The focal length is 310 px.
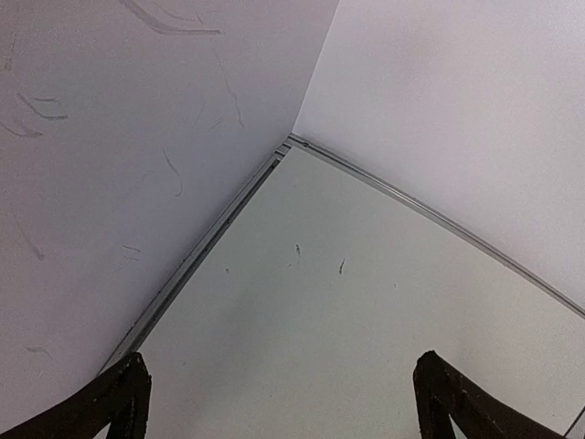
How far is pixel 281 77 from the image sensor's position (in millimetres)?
382

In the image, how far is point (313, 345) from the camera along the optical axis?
1.082ft

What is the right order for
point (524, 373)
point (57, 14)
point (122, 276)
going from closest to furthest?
point (57, 14) → point (122, 276) → point (524, 373)

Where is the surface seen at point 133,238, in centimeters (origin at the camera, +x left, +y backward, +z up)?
(12.5, -23.6, -2.0)

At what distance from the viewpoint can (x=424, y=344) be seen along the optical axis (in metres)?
0.360

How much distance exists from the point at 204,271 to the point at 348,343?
0.191 m

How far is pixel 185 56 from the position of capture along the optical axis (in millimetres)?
183

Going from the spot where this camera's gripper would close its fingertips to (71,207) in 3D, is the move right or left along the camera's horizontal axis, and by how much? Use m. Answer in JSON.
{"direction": "left", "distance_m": 0.125}

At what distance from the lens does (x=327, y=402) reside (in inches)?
11.39

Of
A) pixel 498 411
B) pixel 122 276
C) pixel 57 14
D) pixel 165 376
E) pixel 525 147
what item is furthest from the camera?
pixel 525 147

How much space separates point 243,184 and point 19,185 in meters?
0.359

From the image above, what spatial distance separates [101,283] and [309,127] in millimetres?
475

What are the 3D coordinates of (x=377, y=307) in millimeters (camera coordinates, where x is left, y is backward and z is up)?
(-120, -381, -122)

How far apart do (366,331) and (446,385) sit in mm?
304

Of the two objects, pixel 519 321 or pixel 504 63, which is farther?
pixel 519 321

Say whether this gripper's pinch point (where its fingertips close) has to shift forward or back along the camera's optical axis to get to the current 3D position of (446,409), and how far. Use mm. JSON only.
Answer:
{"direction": "back", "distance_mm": 24}

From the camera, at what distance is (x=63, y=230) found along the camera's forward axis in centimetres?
15.3

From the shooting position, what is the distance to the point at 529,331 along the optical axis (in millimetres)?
412

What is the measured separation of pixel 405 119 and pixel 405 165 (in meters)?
0.091

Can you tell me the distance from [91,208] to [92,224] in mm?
14

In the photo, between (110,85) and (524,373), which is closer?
(110,85)

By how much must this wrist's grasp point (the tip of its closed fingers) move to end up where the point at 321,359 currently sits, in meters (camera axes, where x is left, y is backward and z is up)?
(-0.040, -0.226, -0.111)

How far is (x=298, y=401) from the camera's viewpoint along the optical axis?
28.4 centimetres

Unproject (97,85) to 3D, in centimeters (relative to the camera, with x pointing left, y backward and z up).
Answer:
(9.5, -12.9, 6.5)

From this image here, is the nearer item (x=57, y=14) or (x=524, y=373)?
(x=57, y=14)

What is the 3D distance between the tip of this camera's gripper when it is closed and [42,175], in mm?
143

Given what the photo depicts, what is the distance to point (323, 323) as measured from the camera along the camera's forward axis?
1.150ft
